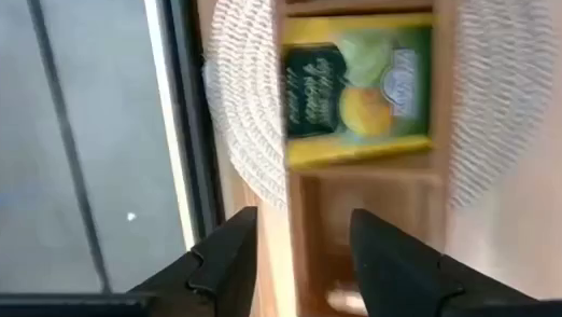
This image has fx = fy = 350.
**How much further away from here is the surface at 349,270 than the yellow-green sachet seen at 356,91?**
5.8 cm

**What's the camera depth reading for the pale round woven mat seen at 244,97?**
23.8 cm

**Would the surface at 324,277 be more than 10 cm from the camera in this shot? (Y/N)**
Y

